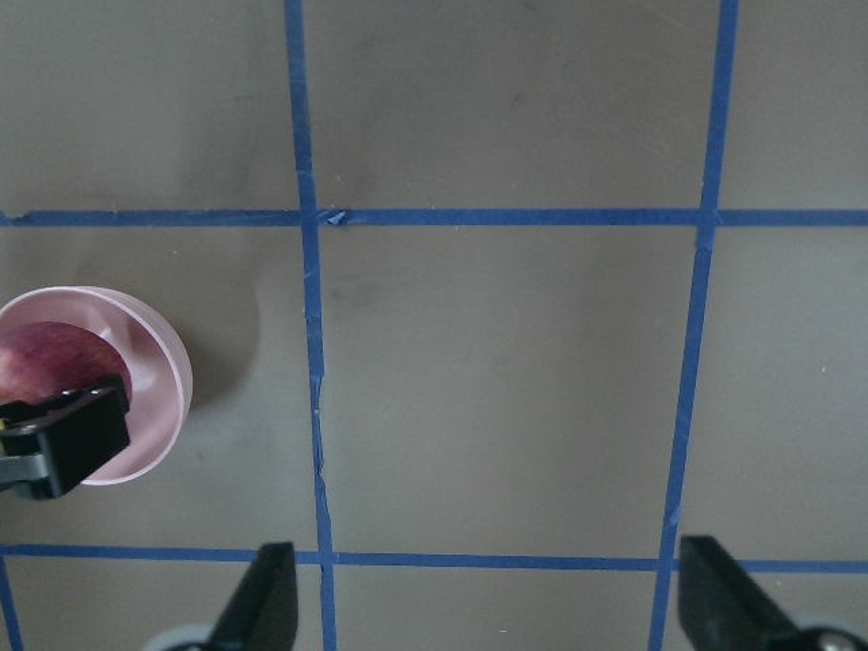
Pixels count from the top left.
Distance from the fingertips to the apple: 27.5 cm.
